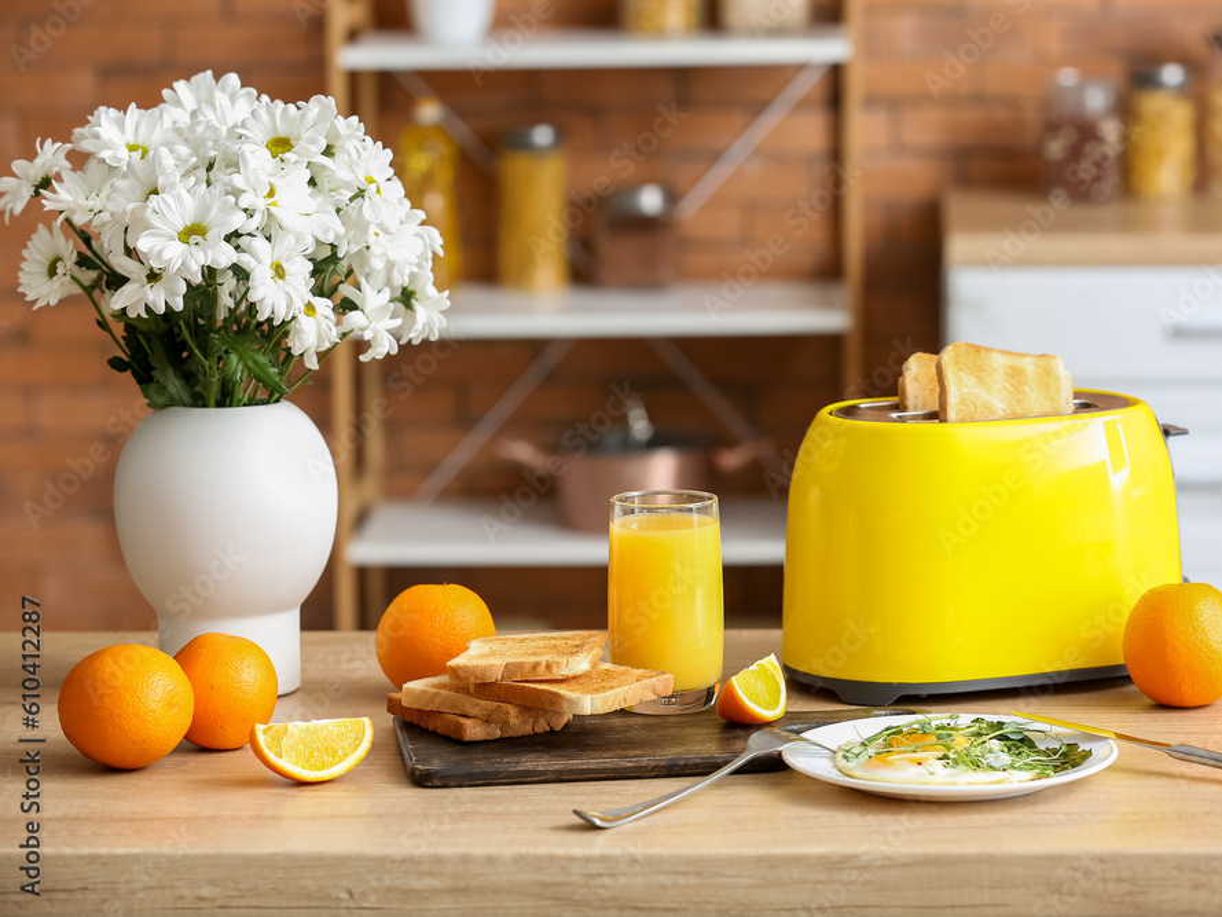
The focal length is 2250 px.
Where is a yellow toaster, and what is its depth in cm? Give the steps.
Location: (972, 546)
Endpoints: (785, 590), (1173, 502)
Size in the image = sqrt((1173 - 785)**2 + (590 - 502)**2) = 398 px
True size ~ 25.1 cm
Distance = focal length * true size / size in the image = 2250 * 25.1 / 398 = 141.9 cm
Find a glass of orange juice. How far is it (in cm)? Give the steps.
Location: (668, 593)
Endpoints: (657, 491), (679, 711)
Size in the image = sqrt((679 - 657)**2 + (711 - 491)**2) = 221 px
True size ~ 13.7 cm
Distance = focal length * true size / size in the image = 2250 * 13.7 / 221 = 139.5 cm
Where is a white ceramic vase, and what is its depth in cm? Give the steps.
Location: (227, 523)
Endpoints: (208, 410), (282, 693)
Size in the image = sqrt((282 - 208)**2 + (693 - 410)**2) = 293 px
True size ~ 18.4 cm
Distance = focal length * true size / size in the image = 2250 * 18.4 / 293 = 141.3 cm
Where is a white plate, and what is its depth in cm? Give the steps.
Location: (925, 791)
Endpoints: (782, 758), (1112, 760)
Size in the image = sqrt((1112 - 782)**2 + (760 - 758)**2) = 330 px
True size ~ 18.8 cm
Distance = focal length * true size / size in the image = 2250 * 18.8 / 330 = 128.2 cm
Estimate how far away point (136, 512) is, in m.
1.414
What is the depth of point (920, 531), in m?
1.405
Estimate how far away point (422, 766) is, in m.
1.294
